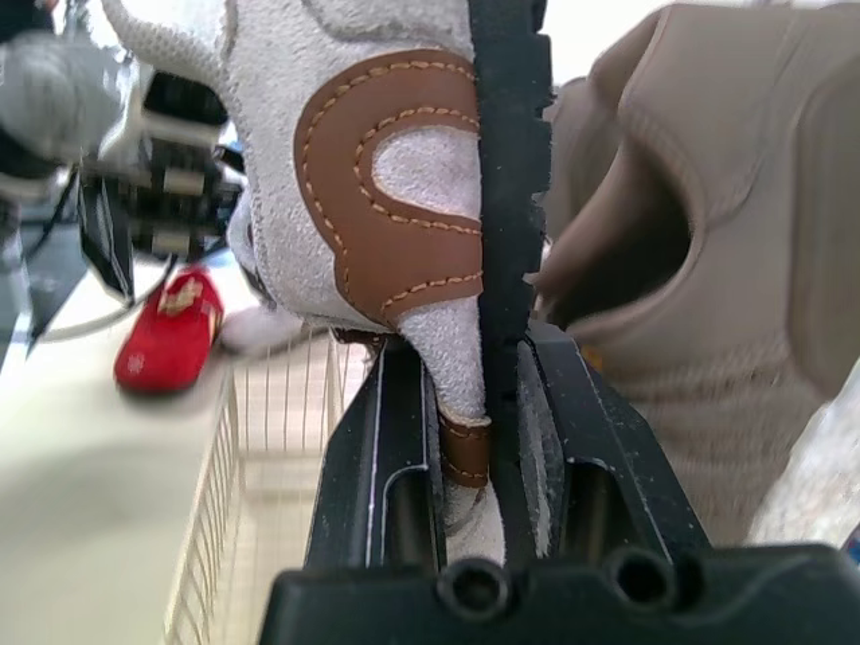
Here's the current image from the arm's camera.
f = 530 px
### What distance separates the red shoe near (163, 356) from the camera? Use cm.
Around 45.1 cm.

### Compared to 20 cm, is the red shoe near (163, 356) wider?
no

